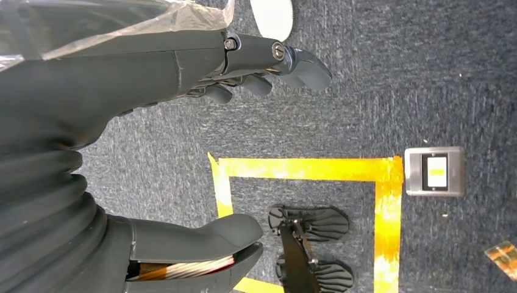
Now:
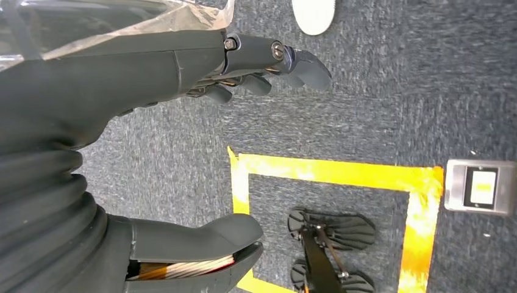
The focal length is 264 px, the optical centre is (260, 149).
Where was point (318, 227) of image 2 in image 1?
[295, 221]
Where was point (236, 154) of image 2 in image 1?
[216, 159]
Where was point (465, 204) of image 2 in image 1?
[423, 188]
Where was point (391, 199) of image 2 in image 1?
[359, 190]
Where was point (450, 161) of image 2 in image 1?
[407, 150]
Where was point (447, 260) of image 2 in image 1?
[414, 242]
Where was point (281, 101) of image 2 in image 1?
[253, 106]
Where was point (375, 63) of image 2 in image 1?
[333, 65]
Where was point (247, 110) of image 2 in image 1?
[223, 117]
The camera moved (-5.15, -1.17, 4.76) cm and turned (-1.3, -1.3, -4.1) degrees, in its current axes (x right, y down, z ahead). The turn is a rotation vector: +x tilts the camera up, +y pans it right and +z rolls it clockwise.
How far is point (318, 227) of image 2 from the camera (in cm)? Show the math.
Match in image 1: (295, 221)
Lens distortion: small
Corrected for the turn = (295, 221) rotated by (1.3, 1.3, 4.1) degrees = (296, 217)
Parallax in x = 296 − 318 = -22 px
Pixels from centre = 296 − 260 = 36 px
Depth = (focal length × move right − pixels from centre × move ahead) / parallax = (264 × (-5.15) − 36 × 4.76) / (-22) = (-1359.6 − 171.36) / (-22) = -1530.96 / (-22) = 69.6 cm
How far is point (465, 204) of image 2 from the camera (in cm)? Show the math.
Match in image 1: (423, 188)
Lens distortion: small
Corrected for the turn = (423, 188) rotated by (1.3, 1.3, 4.1) degrees = (428, 194)
Parallax in x = 428 − 465 = -37 px
Pixels from centre = 428 − 260 = 168 px
Depth = (focal length × move right − pixels from centre × move ahead) / parallax = (264 × (-5.15) − 168 × 4.76) / (-37) = (-1359.6 − 799.68) / (-37) = -2159.28 / (-37) = 58.4 cm
